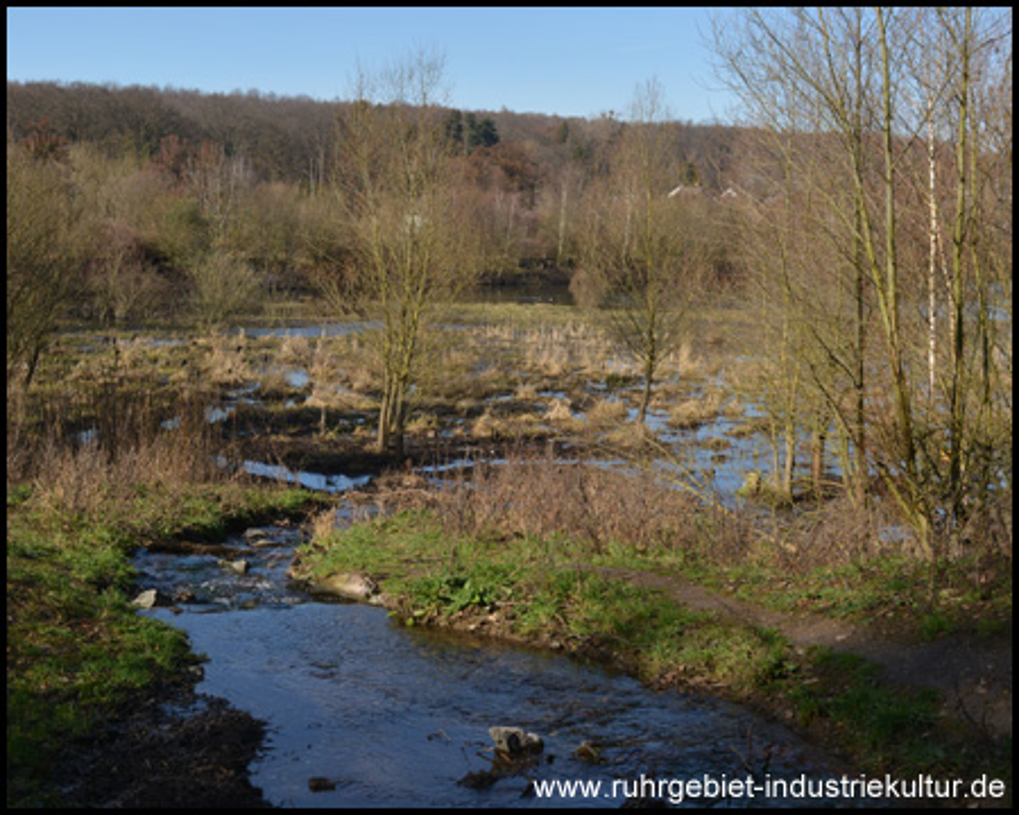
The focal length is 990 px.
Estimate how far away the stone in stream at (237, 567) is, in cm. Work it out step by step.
Edge pixels: (219, 565), (251, 565)
Real size ~ 35.1 cm
Apparent size = 251 - 219 = 32 px
Distance = focal length * real size / apparent size = 990 * 35.1 / 32 = 1085.9 cm
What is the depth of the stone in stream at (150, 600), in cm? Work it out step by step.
Edge pixels: (131, 602), (171, 596)
Real size ~ 38.4 cm
Apparent size = sqrt((171 - 131)**2 + (602 - 596)**2) = 40 px
Distance = focal length * real size / apparent size = 990 * 38.4 / 40 = 950.4 cm
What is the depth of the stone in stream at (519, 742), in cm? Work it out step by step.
Edge pixels: (491, 742), (544, 742)
Real size ~ 34.7 cm
Apparent size = 544 - 491 = 53 px
Distance = focal length * real size / apparent size = 990 * 34.7 / 53 = 648.2 cm
